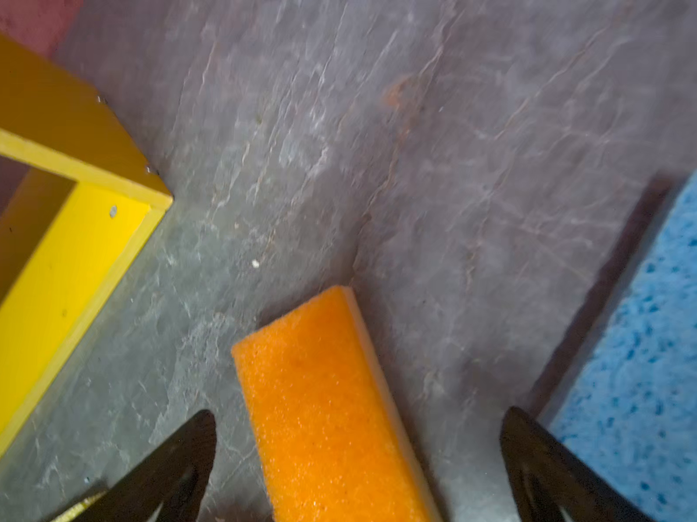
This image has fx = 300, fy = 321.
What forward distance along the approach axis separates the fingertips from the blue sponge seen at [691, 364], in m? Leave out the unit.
0.009
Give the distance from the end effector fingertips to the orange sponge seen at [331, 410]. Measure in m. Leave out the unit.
0.045
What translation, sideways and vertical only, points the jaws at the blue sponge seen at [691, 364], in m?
right 0.112 and up 0.013
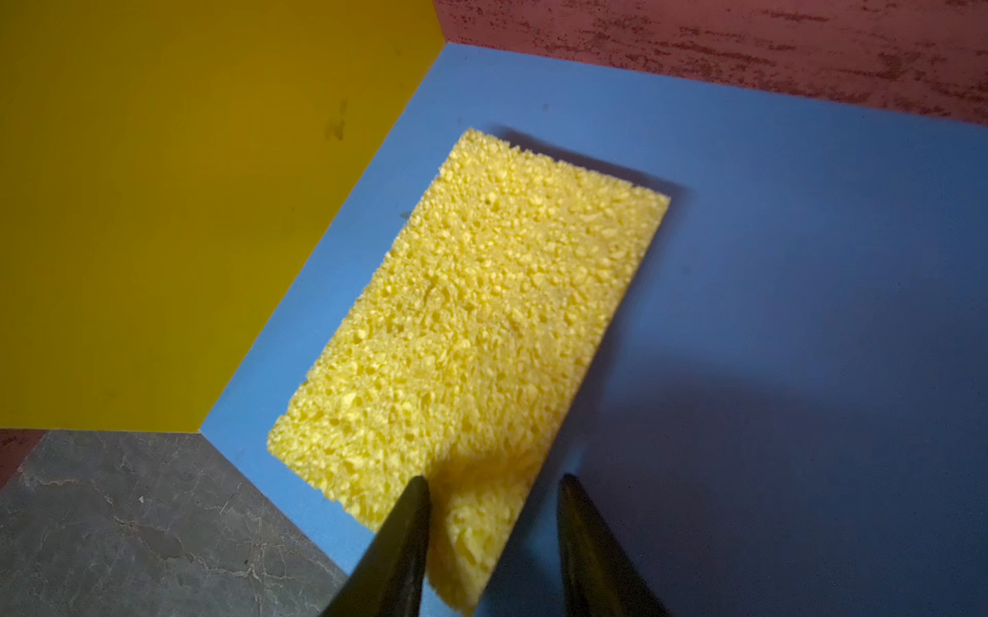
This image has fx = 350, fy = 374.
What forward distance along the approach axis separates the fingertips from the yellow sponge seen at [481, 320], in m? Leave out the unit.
0.031
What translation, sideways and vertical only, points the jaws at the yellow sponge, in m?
left 0.000 and up 0.034
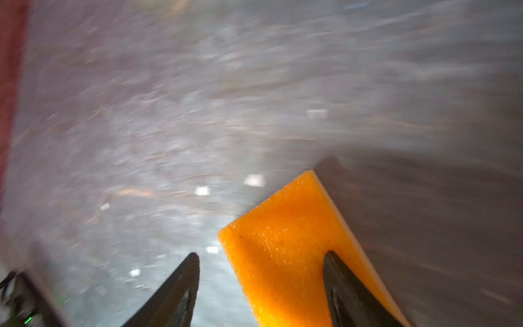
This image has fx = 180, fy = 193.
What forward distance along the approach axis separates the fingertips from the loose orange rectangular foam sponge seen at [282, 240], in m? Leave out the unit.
0.007
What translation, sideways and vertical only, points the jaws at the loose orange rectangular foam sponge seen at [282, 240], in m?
right 0.014 and up 0.007
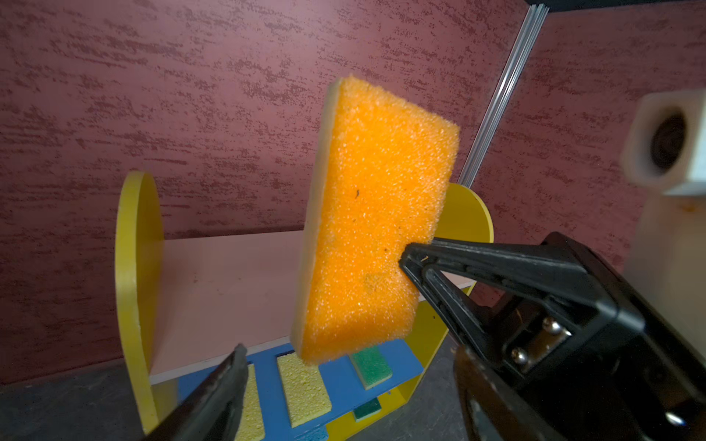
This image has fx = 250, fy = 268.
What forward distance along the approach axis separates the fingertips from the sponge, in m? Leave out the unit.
0.041
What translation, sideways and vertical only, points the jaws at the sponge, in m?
right 0.012 and up 0.039
